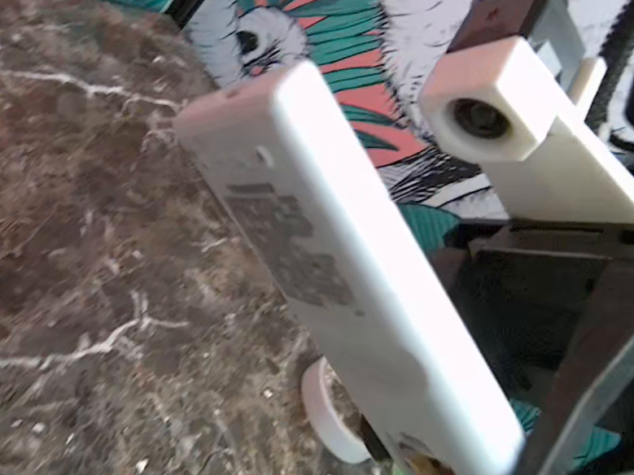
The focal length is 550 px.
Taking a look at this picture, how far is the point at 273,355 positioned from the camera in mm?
512

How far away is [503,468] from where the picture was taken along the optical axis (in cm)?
15.3

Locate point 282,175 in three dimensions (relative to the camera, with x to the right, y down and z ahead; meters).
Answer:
(-0.008, -0.013, 0.115)

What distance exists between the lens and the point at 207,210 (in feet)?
1.86

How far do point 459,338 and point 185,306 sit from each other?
0.35 meters

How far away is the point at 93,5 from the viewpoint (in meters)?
0.63

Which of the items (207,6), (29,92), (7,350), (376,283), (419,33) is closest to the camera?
(376,283)

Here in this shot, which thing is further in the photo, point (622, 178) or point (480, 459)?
point (622, 178)

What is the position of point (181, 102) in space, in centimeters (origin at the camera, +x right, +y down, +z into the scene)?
(-17.2, -16.0, 66.5)

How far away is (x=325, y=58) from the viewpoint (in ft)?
2.64

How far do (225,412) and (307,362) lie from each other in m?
0.14

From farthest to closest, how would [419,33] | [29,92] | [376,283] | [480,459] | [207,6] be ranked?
1. [207,6]
2. [419,33]
3. [29,92]
4. [480,459]
5. [376,283]

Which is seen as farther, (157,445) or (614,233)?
(157,445)

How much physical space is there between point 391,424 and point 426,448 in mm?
11

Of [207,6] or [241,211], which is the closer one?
[241,211]

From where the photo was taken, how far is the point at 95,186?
45.4cm

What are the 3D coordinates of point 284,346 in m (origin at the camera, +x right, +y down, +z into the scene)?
(-0.035, 0.096, 0.535)

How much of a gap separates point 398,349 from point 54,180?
1.220ft

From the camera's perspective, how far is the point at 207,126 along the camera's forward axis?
0.383ft

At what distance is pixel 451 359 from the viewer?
137 mm

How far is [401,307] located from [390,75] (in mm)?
694

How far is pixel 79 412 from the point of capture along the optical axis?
32.8 centimetres
